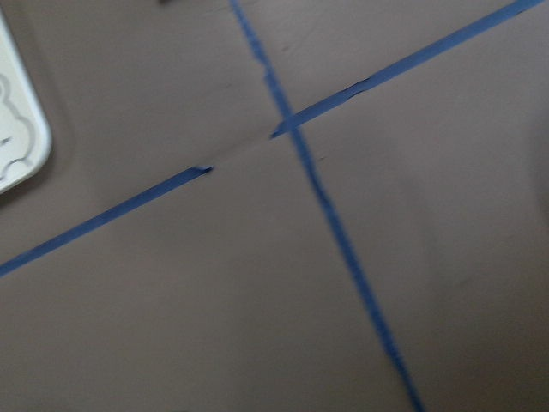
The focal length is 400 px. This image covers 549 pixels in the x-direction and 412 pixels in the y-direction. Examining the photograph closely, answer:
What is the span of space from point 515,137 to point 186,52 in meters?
0.271

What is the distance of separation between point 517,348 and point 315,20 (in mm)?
298

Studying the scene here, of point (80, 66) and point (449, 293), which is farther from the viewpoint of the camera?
point (80, 66)

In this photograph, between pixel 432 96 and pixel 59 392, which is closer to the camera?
pixel 432 96

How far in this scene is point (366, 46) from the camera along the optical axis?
31.6 cm

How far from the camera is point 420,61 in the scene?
12.20 inches

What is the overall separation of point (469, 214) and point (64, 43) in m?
0.374

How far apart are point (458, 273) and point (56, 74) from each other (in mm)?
381

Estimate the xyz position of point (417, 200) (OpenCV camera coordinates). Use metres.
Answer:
(0.110, -0.003, 0.307)

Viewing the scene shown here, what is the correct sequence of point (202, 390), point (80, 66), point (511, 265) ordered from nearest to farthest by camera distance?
point (511, 265) → point (202, 390) → point (80, 66)

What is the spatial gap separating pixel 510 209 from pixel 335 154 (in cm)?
13.7

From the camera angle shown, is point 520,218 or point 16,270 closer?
point 520,218

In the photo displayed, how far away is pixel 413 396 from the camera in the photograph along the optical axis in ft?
0.994

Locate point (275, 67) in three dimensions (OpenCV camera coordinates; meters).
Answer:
(0.000, -0.113, 0.327)

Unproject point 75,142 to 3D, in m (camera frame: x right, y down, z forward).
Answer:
(-0.177, -0.056, 0.351)

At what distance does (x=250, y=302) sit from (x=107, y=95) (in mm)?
218

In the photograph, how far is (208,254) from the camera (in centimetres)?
33.0

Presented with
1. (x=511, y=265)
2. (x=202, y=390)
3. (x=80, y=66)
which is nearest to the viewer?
(x=511, y=265)

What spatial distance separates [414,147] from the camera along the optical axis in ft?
1.012

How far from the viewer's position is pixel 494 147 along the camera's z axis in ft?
0.984

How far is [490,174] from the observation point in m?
0.300

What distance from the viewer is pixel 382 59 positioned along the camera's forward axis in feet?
1.031

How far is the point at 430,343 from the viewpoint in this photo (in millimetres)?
302
